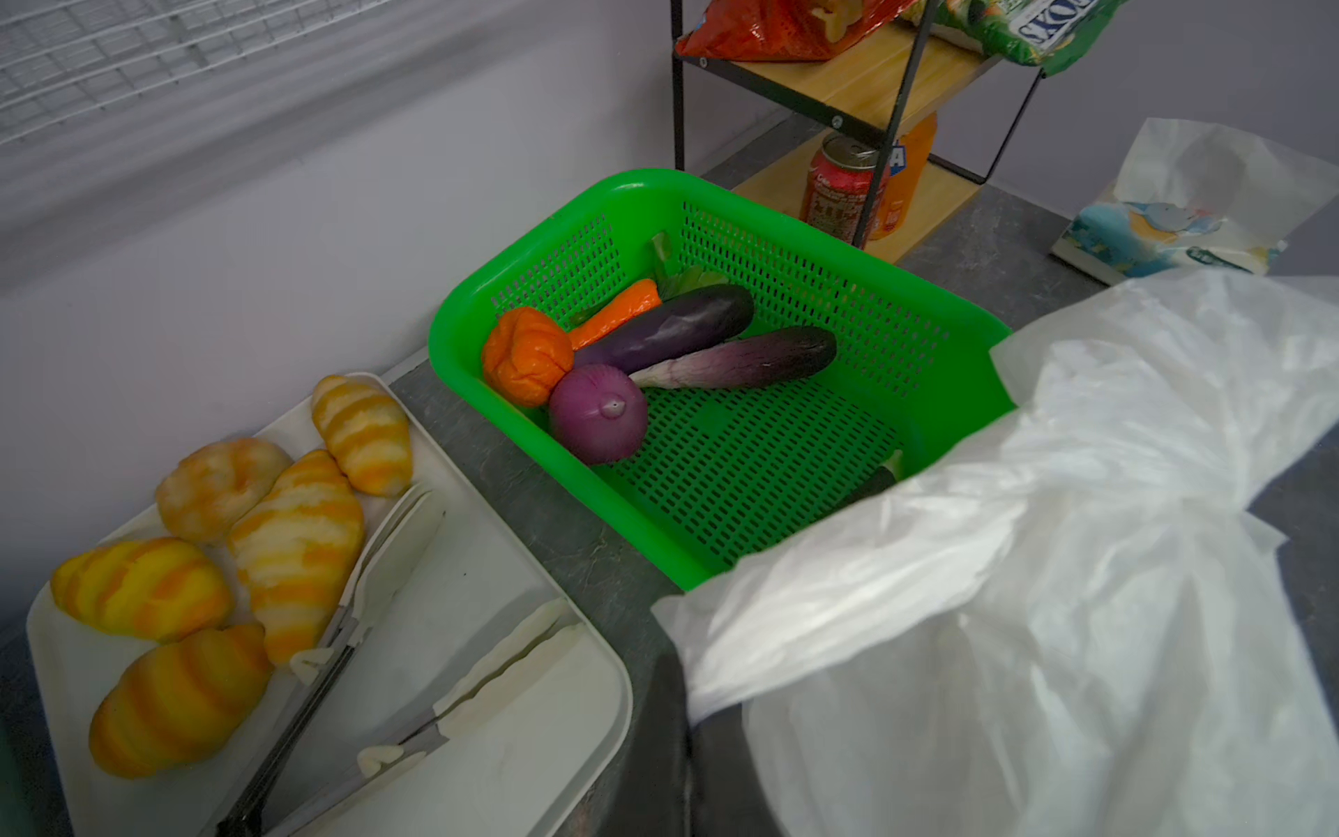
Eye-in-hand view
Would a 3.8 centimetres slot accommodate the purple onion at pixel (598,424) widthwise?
no
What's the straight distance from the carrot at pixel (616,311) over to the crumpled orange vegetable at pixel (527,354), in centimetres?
10.5 centimetres
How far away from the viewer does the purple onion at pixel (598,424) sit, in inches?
13.1 inches
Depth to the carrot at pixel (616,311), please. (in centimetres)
41.6 centimetres
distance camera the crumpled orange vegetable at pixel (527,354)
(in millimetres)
336 millimetres
